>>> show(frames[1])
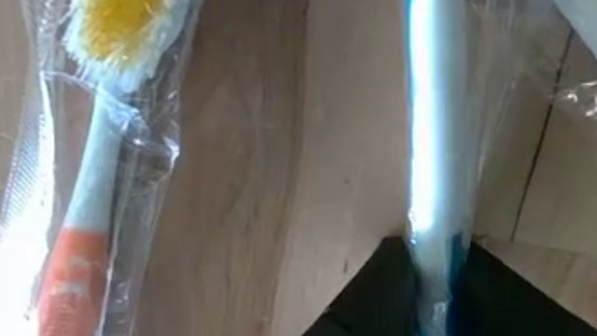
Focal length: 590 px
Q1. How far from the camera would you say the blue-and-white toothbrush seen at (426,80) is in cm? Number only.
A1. 8.5

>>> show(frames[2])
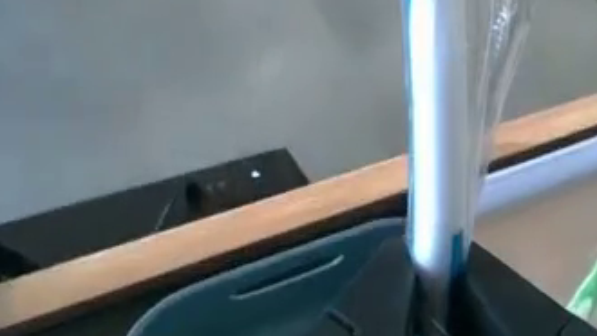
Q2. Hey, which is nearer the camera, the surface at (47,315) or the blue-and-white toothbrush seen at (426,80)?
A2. blue-and-white toothbrush seen at (426,80)

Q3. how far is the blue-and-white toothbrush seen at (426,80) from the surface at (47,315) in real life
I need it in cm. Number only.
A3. 25.0

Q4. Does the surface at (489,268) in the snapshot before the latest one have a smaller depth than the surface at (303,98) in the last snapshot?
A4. yes

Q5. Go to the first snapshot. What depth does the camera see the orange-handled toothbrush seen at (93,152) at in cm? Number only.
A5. 9.5

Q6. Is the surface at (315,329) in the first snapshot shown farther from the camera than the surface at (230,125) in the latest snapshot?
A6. no

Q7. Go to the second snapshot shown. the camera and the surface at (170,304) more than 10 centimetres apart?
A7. yes

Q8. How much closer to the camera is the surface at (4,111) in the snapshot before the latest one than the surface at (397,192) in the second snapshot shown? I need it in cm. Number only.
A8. 21.7

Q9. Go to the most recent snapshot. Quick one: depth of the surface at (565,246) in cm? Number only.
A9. 31.2

